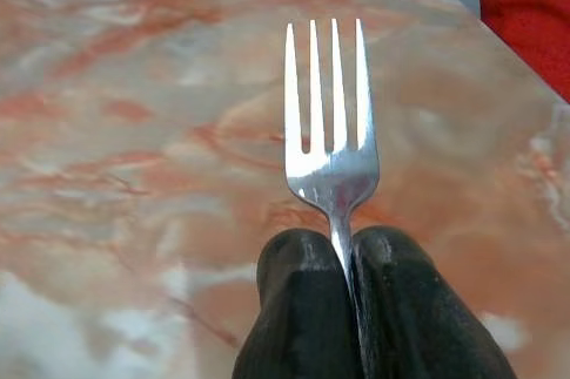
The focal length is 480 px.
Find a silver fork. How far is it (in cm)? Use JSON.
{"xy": [335, 177], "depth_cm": 11.7}
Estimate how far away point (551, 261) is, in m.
0.212
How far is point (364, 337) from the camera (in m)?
0.075
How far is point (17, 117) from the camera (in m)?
0.246
